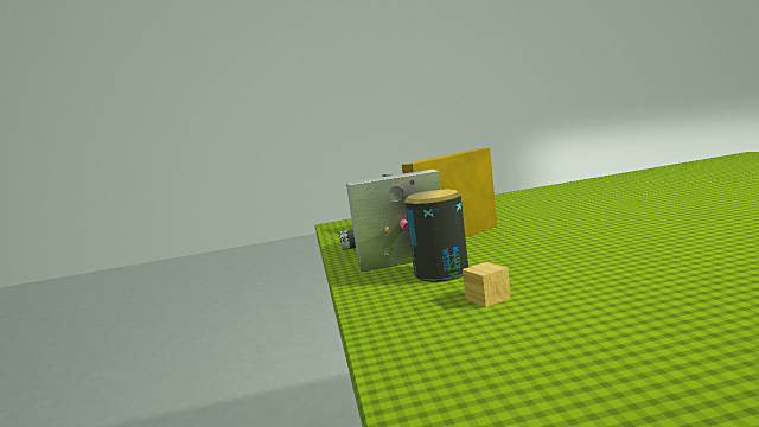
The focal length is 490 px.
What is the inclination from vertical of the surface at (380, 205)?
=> 0 deg
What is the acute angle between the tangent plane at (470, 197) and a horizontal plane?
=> 90 deg
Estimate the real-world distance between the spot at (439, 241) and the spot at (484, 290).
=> 10.8 cm
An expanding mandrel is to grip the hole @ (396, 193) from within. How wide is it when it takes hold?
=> 2.3 cm
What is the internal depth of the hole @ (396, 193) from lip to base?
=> 0.6 cm
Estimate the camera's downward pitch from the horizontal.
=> 10 deg
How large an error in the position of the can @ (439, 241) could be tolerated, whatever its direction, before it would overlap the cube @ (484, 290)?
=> 6.0 cm
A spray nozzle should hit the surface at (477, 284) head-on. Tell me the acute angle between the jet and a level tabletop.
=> 0 deg
